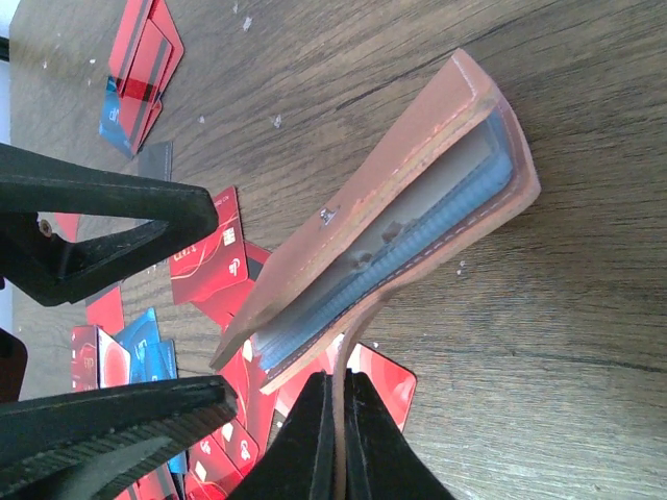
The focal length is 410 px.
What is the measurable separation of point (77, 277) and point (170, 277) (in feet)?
0.480

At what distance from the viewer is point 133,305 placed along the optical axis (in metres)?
0.320

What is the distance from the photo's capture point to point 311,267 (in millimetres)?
105

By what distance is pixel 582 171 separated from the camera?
0.374 feet

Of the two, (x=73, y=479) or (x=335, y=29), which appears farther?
(x=335, y=29)

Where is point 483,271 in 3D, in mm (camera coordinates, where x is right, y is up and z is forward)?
(50, -7, 133)

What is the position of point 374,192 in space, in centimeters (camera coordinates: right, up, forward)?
(1.0, 1.3, 9.2)

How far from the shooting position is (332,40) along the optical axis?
0.179 m

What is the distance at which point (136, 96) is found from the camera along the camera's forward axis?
1.034 ft

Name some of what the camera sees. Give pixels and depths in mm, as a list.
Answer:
- card holder (406, 198): 89 mm

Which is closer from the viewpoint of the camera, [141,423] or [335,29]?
[141,423]

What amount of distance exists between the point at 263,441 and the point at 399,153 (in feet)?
0.575

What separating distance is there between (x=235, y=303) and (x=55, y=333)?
14.49 inches

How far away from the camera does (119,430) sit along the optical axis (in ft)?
0.246

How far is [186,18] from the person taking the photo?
0.270 meters

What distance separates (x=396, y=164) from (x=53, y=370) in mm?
538

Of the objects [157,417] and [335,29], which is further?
[335,29]

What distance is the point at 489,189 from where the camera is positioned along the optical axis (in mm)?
80
